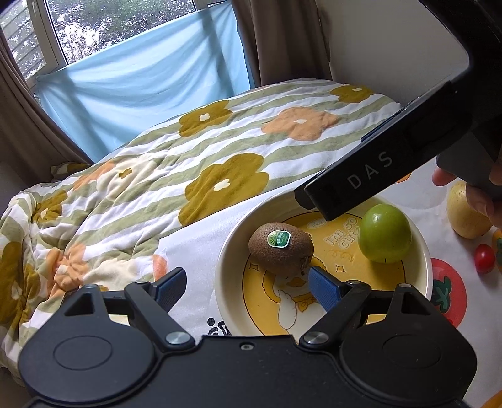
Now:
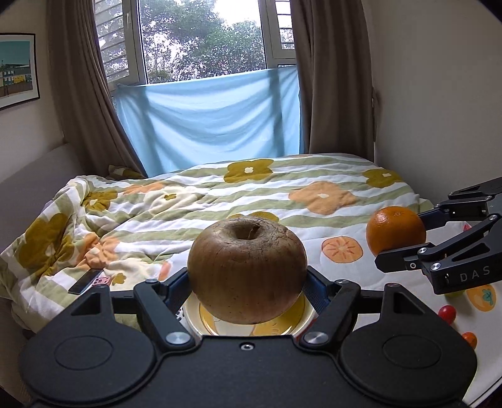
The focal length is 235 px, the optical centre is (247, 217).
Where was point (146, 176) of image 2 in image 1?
[93, 162]
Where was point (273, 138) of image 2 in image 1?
[219, 80]
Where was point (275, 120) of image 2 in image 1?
[217, 61]
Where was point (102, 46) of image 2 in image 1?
[12, 46]
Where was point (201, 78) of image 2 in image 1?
[126, 39]
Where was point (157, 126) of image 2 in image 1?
[89, 106]
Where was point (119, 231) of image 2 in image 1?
[81, 234]
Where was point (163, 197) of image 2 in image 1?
[118, 176]
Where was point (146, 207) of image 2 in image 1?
[102, 195]
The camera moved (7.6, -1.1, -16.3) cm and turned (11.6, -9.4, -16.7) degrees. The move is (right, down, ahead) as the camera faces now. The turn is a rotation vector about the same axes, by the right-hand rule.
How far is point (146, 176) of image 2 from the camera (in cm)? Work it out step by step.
Match in image 1: (93, 162)
Lens distortion: too large to triangulate
Depth ≈ 165.3 cm
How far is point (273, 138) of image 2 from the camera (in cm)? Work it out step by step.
Match in image 1: (219, 80)
Lens distortion: too large to triangulate
Depth ≈ 162.6 cm
